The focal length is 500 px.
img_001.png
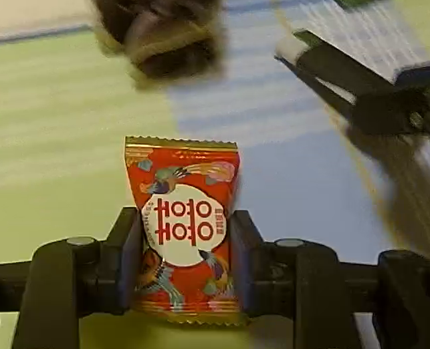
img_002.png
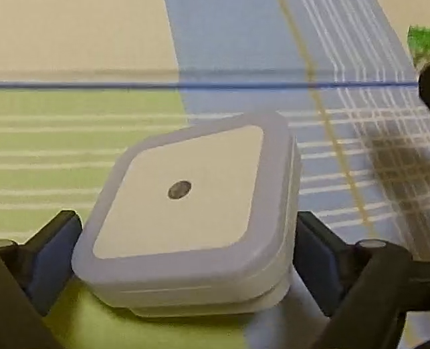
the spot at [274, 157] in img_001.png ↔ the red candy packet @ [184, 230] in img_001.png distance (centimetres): 6.9
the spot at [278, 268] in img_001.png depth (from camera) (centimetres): 10.9
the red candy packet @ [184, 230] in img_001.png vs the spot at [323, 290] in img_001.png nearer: spot at [323, 290] in img_001.png
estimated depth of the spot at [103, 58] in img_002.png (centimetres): 22.2
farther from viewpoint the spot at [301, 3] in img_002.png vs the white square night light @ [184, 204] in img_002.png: spot at [301, 3] in img_002.png
